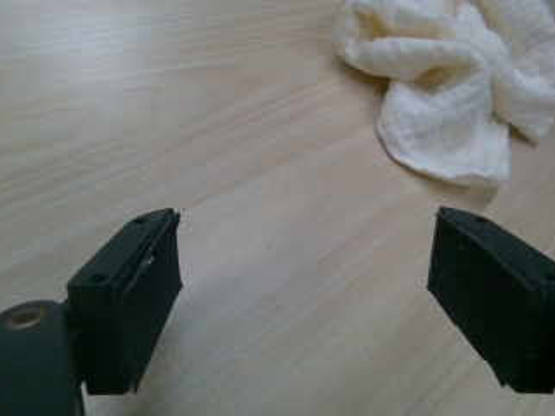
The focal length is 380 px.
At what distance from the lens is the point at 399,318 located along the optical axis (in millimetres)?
149

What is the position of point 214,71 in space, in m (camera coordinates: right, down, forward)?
(-0.033, -0.071, 0.196)

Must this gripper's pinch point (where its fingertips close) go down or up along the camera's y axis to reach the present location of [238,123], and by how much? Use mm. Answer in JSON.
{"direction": "up", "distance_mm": 48}

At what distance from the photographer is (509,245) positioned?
0.080 metres

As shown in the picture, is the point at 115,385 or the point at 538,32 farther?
the point at 538,32

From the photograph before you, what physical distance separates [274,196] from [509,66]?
167 millimetres

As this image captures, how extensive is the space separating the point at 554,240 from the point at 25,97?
0.858 feet

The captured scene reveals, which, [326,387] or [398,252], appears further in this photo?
[398,252]

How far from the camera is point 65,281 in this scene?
12.2cm

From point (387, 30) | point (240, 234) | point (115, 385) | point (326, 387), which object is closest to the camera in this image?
point (115, 385)

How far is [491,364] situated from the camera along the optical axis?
7.9 centimetres

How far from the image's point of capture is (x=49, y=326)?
0.060 m

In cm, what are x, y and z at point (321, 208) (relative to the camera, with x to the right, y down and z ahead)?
(1.9, 0.0, 16.8)

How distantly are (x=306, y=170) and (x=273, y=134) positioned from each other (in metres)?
0.025

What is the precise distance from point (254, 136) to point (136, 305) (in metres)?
0.123

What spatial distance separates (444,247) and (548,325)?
3.0 cm

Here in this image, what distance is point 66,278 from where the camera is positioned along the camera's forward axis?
12.2 centimetres

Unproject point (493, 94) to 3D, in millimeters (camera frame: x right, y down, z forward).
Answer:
(129, -68, 226)

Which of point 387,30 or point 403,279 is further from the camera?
point 387,30

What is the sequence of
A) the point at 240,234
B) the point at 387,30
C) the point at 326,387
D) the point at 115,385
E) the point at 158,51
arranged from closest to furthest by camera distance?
the point at 115,385 → the point at 326,387 → the point at 240,234 → the point at 158,51 → the point at 387,30

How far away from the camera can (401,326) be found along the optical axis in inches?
5.79

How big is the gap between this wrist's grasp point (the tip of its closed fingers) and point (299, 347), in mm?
45

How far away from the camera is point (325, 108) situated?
20.5 cm

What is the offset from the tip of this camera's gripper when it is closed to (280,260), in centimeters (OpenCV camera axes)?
(-0.6, 1.3, 3.5)

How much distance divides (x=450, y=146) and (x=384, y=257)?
93mm

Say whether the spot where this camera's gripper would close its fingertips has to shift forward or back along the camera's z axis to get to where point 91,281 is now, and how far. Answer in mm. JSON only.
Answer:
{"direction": "back", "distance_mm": 49}

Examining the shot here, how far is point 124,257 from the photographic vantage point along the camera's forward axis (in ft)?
0.234
